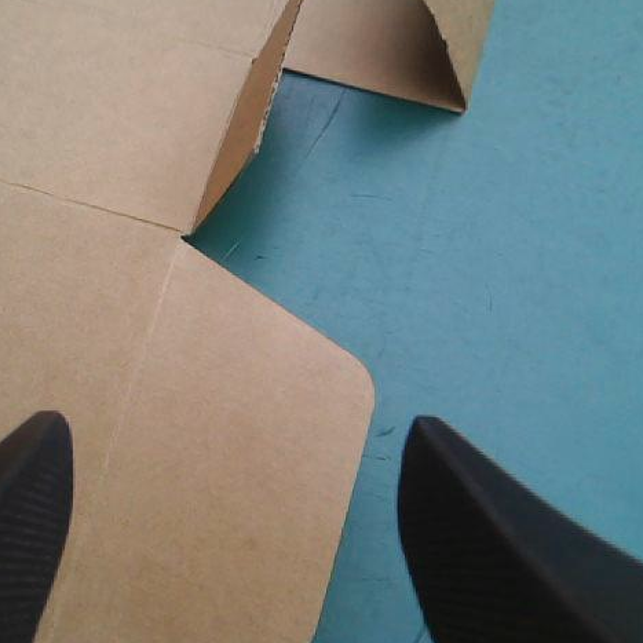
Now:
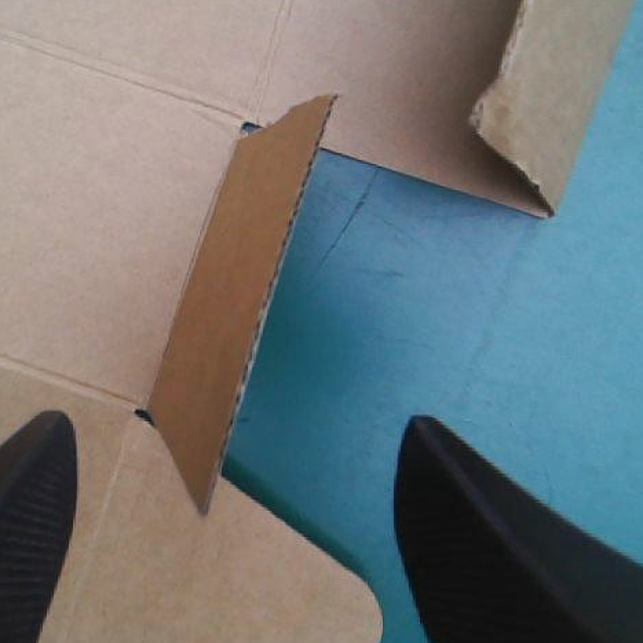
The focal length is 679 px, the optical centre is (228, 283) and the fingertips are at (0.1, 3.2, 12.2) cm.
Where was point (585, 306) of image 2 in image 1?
[496, 168]
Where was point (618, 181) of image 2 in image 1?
[507, 90]
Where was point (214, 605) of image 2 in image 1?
[242, 386]
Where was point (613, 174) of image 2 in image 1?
[503, 86]
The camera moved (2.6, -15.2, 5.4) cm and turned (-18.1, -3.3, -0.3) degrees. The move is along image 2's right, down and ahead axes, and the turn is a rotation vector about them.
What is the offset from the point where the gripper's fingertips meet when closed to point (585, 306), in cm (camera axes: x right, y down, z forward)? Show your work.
Same point in image 1: (496, 168)
Lens distortion: small
Without the rotation = (496, 168) rotated by (18.1, 3.3, 0.3) degrees = (578, -79)
Shift in y = -79 - 306 = -385 px
Pixels from centre = -79 - 283 = -362 px
Depth = (focal length * move down - pixels from centre * move ahead) / shift = (679 * (-15.2) - (-362) * 5.4) / (-385) = (-10320.8 - (-1954.8)) / (-385) = -8366 / (-385) = 21.7 cm
Right of the camera = (x - centre x) * depth / focal length = (585 - 228) * 21.7 / 679 = 11.4 cm
Down from the camera = (y - centre y) * depth / focal length = (306 - 283) * 21.7 / 679 = 0.7 cm
From the fingertips = (right, down, depth) - fingertips = (11.4, 0.7, 21.7) - (0.1, 3.2, 12.2) = (11.3, -2.5, 9.5) cm
Between the fingers? no
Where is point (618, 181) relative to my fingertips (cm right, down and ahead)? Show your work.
Same point in image 1: (507, 90)
Lens distortion: small
Without the rotation = (507, 90) rotated by (18.1, 3.3, 0.3) degrees = (606, -183)
Shift in y = -183 - 181 = -364 px
Pixels from centre = -183 - 283 = -466 px
Depth = (focal length * move down - pixels from centre * move ahead) / shift = (679 * (-15.2) - (-466) * 5.4) / (-364) = (-10320.8 - (-2516.4)) / (-364) = -7804.4 / (-364) = 21.4 cm
Right of the camera = (x - centre x) * depth / focal length = (618 - 228) * 21.4 / 679 = 12.3 cm
Down from the camera = (y - centre y) * depth / focal length = (181 - 283) * 21.4 / 679 = -3.2 cm
From the fingertips = (right, down, depth) - fingertips = (12.3, -3.2, 21.4) - (0.1, 3.2, 12.2) = (12.2, -6.4, 9.2) cm
Between the fingers? no
